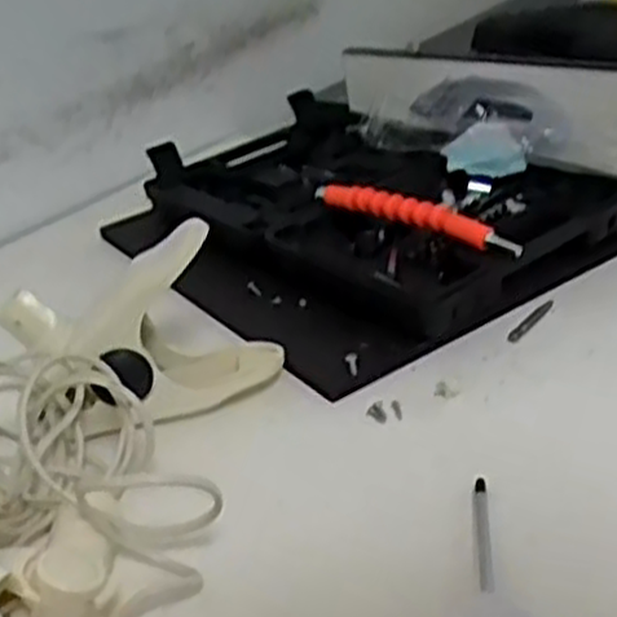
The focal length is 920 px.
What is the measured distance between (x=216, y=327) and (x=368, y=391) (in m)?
0.150

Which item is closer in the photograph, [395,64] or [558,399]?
[558,399]

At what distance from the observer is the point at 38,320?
49.2 cm

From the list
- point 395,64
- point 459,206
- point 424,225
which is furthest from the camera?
point 395,64

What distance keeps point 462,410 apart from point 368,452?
59mm

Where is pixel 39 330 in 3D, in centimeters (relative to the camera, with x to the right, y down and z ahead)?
(-14.2, 1.2, 49.2)

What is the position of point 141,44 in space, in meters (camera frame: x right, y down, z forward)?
(-0.153, -0.242, 0.864)

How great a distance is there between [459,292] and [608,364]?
9.2 cm

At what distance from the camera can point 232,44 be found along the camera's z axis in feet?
3.197

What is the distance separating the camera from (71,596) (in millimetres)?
365

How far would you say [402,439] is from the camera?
478mm

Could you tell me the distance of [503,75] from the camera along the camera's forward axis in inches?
27.78

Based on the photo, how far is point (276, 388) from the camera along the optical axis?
53.7 centimetres

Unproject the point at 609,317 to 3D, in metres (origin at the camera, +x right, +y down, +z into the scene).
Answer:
(0.175, 0.005, 0.529)

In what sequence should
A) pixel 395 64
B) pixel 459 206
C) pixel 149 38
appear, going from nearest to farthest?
pixel 459 206 < pixel 395 64 < pixel 149 38

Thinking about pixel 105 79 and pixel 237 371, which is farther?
pixel 105 79

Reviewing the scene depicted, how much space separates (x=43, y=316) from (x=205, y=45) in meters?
0.511

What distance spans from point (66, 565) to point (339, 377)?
197 mm

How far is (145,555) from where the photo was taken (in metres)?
0.422

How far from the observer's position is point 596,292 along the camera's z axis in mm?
565

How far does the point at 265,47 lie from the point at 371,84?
0.780 feet

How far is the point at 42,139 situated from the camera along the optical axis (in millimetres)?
826

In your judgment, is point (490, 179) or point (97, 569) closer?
point (97, 569)
